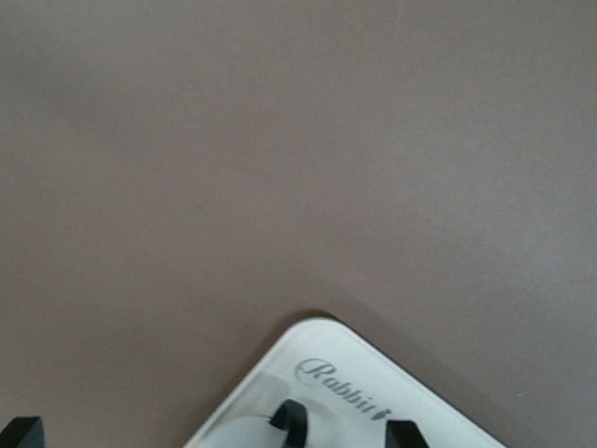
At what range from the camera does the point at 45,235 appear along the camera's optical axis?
42.6 cm

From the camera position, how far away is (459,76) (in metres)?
0.420

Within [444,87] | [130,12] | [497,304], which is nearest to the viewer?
[130,12]

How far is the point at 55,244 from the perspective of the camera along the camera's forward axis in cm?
42.9

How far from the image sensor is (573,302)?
0.468 metres

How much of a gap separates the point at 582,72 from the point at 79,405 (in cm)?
46.2

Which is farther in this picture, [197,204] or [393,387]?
[393,387]

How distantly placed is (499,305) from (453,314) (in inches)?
1.43

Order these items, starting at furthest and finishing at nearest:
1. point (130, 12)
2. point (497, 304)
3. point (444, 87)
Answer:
1. point (497, 304)
2. point (444, 87)
3. point (130, 12)

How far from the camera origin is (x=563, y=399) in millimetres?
488

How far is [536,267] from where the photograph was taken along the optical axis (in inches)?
18.07

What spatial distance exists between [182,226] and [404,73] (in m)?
0.196

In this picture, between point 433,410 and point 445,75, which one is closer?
point 445,75

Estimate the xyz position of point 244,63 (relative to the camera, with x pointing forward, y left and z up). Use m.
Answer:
(0.409, 0.038, 0.114)

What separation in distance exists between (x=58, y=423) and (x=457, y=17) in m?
0.441

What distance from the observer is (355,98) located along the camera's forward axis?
0.420 m

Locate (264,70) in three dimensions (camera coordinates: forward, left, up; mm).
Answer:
(411, 25, 109)

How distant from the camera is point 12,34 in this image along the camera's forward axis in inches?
15.45

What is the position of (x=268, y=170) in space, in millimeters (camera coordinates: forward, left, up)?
(428, 22, 40)

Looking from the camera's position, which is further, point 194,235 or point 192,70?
point 194,235

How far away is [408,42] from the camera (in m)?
0.413

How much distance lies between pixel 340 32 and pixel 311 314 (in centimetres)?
21.2

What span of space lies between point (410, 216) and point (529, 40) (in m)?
0.147
